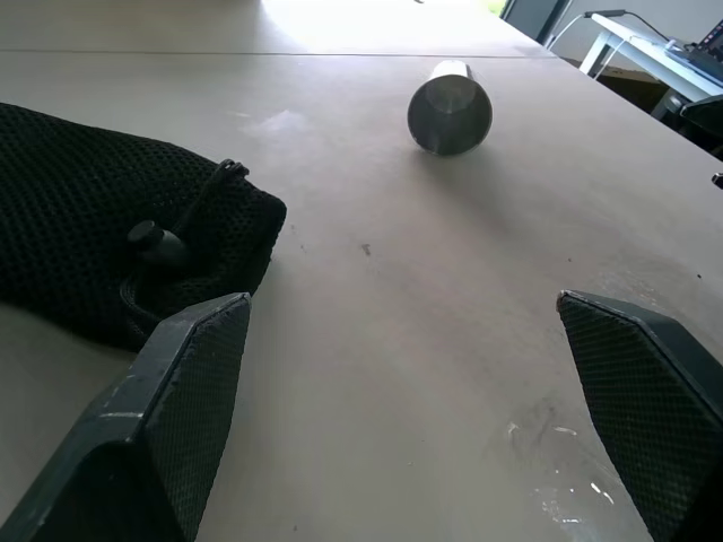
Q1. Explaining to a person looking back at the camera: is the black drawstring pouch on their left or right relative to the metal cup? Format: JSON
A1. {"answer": "right"}

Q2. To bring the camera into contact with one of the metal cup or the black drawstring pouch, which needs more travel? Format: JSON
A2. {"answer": "the metal cup"}

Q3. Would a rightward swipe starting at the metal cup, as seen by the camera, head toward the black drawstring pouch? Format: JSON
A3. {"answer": "no"}

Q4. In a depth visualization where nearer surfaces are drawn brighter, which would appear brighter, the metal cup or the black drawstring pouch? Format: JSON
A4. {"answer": "the black drawstring pouch"}

